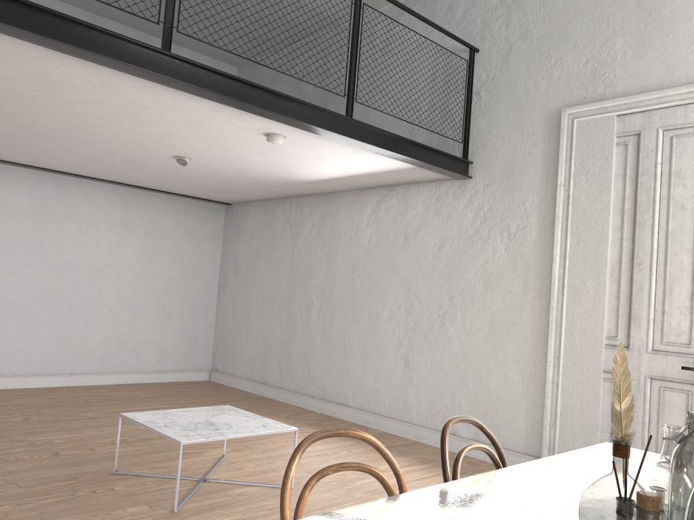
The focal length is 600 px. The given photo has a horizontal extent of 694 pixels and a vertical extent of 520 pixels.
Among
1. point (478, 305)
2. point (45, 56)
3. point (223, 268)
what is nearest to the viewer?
point (45, 56)

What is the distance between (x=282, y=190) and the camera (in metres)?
6.95

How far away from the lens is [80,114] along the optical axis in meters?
4.39

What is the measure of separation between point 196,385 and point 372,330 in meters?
2.86

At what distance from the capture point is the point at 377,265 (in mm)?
6222

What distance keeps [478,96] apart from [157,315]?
485 centimetres

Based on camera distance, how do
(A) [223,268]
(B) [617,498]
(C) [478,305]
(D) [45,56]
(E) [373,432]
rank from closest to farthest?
(B) [617,498] → (D) [45,56] → (C) [478,305] → (E) [373,432] → (A) [223,268]

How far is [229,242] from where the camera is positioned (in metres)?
8.32

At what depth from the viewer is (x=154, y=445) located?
15.5 feet

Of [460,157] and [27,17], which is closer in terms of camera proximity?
[27,17]

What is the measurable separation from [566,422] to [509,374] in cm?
58

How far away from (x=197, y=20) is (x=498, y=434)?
5.72m

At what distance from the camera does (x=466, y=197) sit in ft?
18.0

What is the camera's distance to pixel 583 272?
4.62 metres

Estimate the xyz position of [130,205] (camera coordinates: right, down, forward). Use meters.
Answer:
(-2.72, -0.75, 7.54)

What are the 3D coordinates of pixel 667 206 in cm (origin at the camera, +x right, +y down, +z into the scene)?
(227, -42, 426)

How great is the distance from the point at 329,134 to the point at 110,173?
3457 mm

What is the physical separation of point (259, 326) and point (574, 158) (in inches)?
173

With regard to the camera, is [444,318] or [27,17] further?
[444,318]

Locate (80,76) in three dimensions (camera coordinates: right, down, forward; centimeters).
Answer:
(-157, -112, 355)

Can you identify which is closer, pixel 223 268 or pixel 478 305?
pixel 478 305

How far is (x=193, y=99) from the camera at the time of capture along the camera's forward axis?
12.6ft

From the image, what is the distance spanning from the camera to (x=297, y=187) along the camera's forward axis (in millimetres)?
6656
